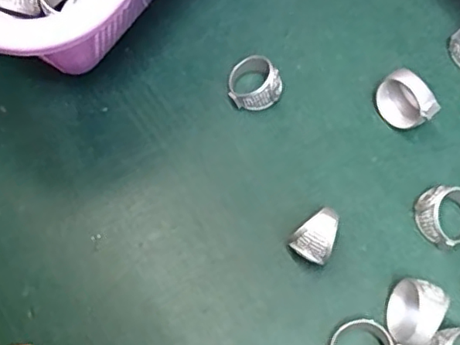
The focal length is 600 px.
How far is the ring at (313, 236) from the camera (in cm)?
26.2
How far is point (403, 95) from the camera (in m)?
0.275
